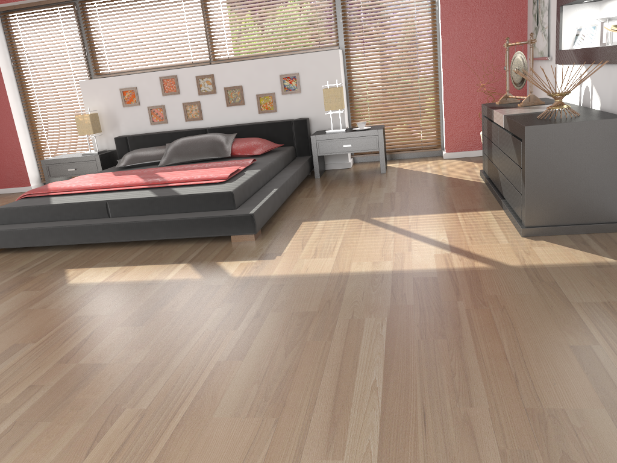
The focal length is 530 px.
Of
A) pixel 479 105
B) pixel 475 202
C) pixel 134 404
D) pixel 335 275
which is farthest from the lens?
pixel 479 105

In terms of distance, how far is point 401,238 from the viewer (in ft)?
10.4

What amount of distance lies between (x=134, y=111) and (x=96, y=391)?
458 cm

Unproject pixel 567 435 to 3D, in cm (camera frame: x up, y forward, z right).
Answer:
(-54, 142, 69)

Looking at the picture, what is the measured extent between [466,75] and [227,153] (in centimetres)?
248

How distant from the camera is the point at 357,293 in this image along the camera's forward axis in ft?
8.11

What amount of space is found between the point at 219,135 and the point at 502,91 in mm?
2822

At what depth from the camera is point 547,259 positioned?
8.58 feet

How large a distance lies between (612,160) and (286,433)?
7.47 feet

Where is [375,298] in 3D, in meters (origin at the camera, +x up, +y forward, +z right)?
(-0.30, 2.40, 0.30)

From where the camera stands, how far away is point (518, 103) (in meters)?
4.10

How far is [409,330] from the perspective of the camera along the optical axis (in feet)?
6.80

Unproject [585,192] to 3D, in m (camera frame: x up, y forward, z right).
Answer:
(0.21, 2.86, 1.48)

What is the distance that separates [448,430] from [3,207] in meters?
3.60

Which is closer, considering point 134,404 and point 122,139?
point 134,404

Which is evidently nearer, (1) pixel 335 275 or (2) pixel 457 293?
(2) pixel 457 293

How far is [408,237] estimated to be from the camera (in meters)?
3.19

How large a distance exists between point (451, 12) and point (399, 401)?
178 inches

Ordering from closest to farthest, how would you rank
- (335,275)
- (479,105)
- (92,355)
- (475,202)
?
(92,355) → (335,275) → (475,202) → (479,105)

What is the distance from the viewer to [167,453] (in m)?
1.53

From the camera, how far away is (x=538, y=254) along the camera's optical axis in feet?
8.84

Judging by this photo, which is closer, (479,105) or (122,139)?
(479,105)

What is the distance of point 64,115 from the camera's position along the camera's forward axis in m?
6.35
